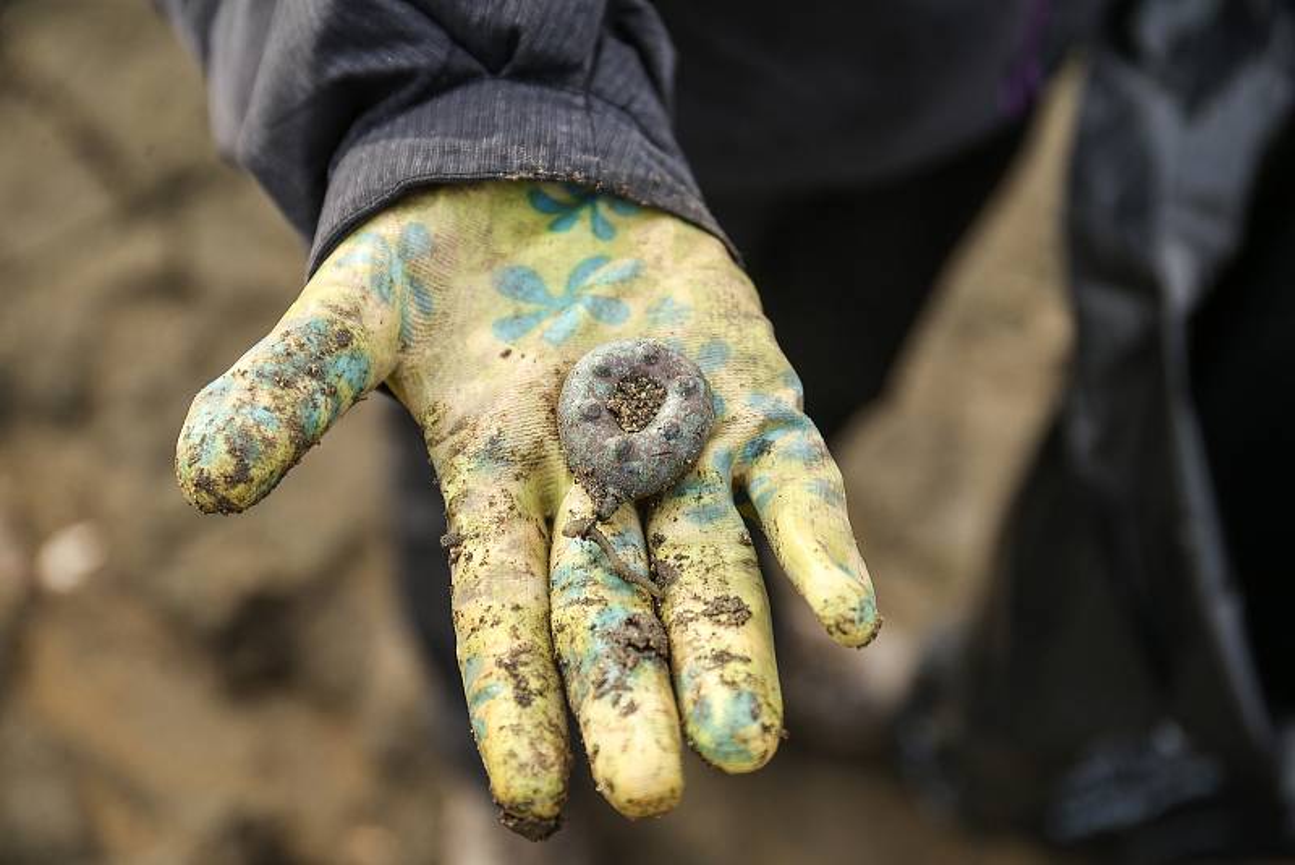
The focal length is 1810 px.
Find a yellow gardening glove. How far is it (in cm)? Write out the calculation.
Pixel: (517, 493)
Edge pixels: (361, 230), (774, 745)
Size in pixels = √((774 − 361)² + (745 − 230)²) = 660 px
Real size ≈ 17.5 cm
Distance from the camera = focal length × real size ÷ size in pixels = 1810 × 17.5 ÷ 660 = 48.0 cm
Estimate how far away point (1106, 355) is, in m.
0.678
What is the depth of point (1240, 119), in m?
0.675
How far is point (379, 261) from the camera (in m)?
0.487
